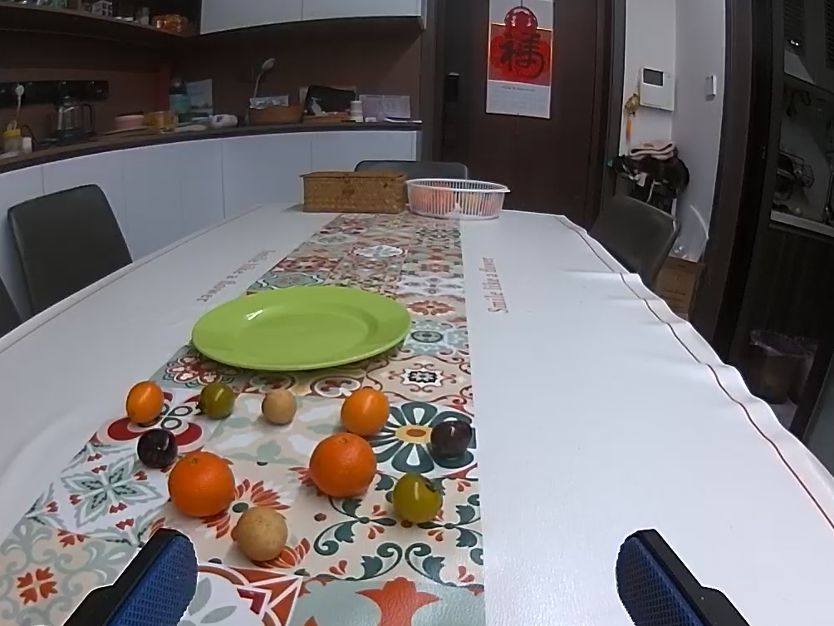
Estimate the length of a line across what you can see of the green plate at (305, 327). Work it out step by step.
Physical size ≈ 22.0 cm
Opposite edges: (192, 332), (409, 324)
Size in the image = √((409 - 192)² + (332 - 324)²) = 217 px
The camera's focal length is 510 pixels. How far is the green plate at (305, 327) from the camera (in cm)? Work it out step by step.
Depth = focal length · physical size / size in the image = 510 · 22.0 / 217 = 51.7 cm
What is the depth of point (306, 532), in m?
0.28
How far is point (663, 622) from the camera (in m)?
0.08
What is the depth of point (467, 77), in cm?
229.4
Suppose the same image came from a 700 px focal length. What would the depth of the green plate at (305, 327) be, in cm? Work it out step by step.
Depth = focal length · physical size / size in the image = 700 · 22.0 / 217 = 71.0 cm
